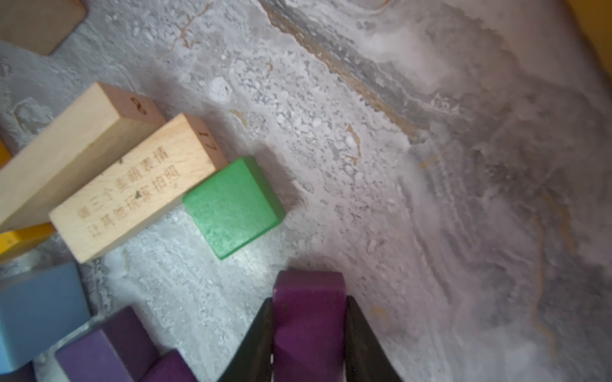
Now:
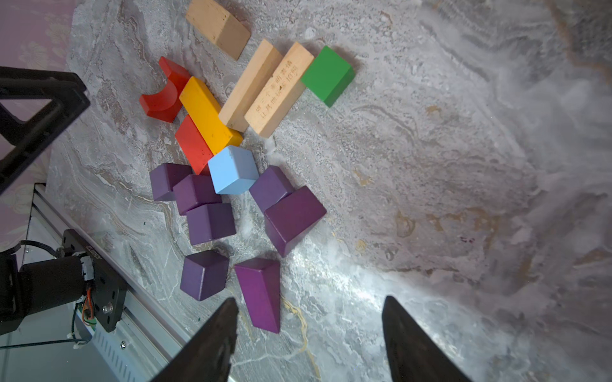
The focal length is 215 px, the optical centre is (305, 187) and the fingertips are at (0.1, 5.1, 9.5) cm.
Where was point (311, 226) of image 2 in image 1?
out of view
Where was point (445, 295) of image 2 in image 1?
out of view
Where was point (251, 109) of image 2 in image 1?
[66, 207]
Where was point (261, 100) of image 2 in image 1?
[91, 199]
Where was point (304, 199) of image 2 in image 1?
[169, 377]
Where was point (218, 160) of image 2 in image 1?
out of view
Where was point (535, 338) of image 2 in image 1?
out of view
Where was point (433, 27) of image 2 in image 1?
[412, 196]
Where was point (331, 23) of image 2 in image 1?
[264, 96]
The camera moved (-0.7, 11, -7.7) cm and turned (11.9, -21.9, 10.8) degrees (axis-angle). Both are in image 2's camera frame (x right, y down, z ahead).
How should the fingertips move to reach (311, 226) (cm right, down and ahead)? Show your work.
Same point in image 1: out of view, so can't triangulate
Estimated depth ≈ 17.3 cm
Right of the camera = (x − centre x) × depth / focal length = (311 − 305) × 17.3 / 215 = 0.5 cm
Down from the camera = (y − centre y) × depth / focal length = (226 − 187) × 17.3 / 215 = 3.1 cm
Offset = (right, down, depth) − fingertips = (0.5, 3.1, 17.3) − (0.1, 5.1, 9.5) = (0.4, -2.0, 7.8) cm
Between the fingers? no
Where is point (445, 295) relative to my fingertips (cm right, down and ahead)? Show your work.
Same point in image 1: out of view, so can't triangulate
Estimated depth ≈ 13.8 cm
Right of the camera ≈ 9.0 cm
Down from the camera ≈ 6.5 cm
Offset = (right, down, depth) − fingertips = (9.0, 6.5, 13.8) − (0.1, 5.1, 9.5) = (8.9, 1.4, 4.3) cm
Between the fingers? no
